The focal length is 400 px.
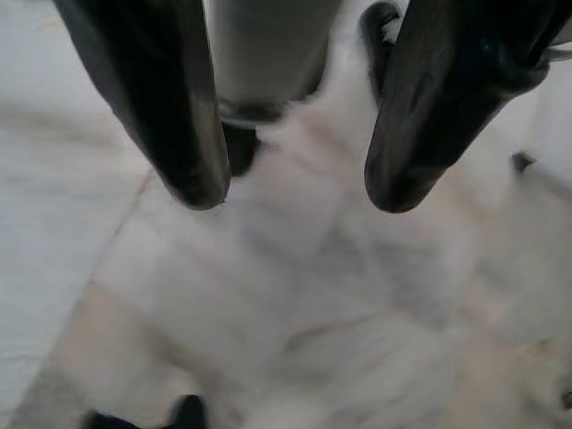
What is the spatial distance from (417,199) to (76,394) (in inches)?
25.81

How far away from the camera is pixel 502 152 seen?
2.334 feet

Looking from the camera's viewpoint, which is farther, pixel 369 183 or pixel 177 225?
pixel 177 225

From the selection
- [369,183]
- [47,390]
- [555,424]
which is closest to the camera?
[369,183]

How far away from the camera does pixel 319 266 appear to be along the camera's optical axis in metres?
0.633

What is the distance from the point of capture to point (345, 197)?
0.643 meters

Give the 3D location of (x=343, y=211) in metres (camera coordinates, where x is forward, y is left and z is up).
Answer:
(0.642, -0.092, 0.006)

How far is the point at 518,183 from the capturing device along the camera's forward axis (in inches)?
29.26

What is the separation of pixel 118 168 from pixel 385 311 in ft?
1.614

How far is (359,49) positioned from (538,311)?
0.660 meters

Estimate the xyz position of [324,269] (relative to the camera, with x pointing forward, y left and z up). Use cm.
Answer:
(63.5, -6.1, -8.9)

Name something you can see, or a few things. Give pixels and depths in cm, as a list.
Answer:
- pale marble floor [299, 309]: 62.7 cm

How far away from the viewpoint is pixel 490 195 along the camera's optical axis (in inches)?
28.71

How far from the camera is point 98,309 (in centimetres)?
58.8

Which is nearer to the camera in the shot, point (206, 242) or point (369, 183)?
point (369, 183)

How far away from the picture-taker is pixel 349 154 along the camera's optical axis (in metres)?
0.645

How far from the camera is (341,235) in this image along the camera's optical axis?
64.1 cm

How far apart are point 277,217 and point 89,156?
0.299m
